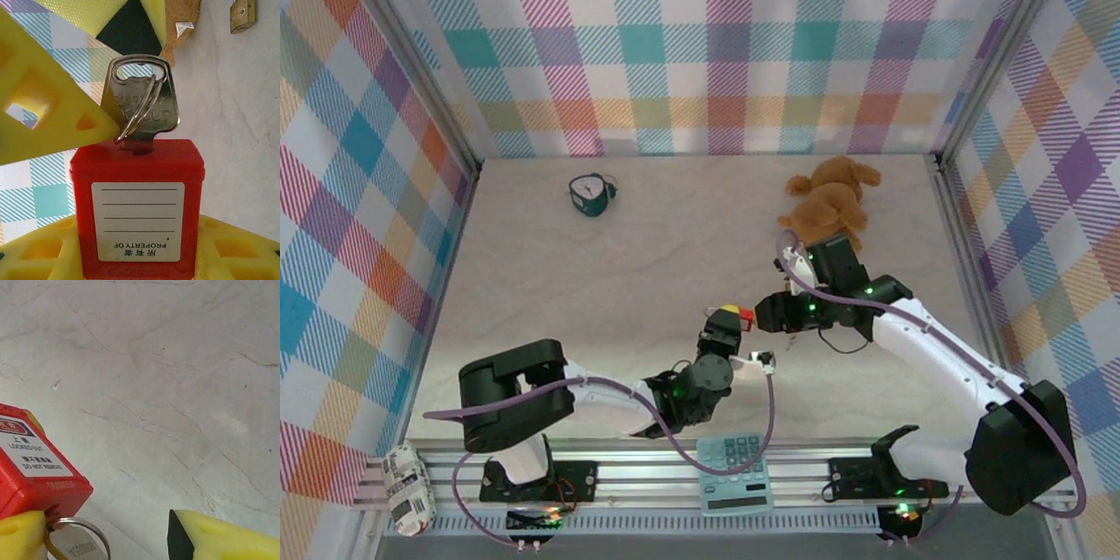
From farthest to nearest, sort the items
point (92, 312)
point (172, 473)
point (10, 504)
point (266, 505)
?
1. point (92, 312)
2. point (172, 473)
3. point (266, 505)
4. point (10, 504)

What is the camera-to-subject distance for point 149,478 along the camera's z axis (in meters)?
0.24

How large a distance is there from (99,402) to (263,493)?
0.12 meters

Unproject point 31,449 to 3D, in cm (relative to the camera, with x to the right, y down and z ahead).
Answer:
(-3.4, 0.9, 10.7)

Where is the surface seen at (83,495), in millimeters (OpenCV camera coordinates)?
(-18, 24, 114)

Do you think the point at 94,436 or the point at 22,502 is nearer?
the point at 22,502

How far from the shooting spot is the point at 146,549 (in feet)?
0.80

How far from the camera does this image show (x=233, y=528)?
0.268 ft

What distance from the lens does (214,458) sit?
0.22m

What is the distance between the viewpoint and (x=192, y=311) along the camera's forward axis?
0.23m

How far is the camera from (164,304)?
234 millimetres

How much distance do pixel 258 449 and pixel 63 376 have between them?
0.497 feet

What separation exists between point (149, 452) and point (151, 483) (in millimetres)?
21

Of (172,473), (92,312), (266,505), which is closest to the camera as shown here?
(266,505)

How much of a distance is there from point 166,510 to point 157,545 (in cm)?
2.4

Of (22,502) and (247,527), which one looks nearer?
(22,502)

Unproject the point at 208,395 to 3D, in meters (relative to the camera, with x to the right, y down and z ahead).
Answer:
(0.042, -0.015, 0.223)

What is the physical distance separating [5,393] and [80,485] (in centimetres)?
22.2

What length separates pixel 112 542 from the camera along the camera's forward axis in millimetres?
257

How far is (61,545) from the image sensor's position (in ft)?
0.31

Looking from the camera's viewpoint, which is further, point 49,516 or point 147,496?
point 147,496

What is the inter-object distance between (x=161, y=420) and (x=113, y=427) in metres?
0.04

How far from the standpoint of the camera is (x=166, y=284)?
0.767 feet
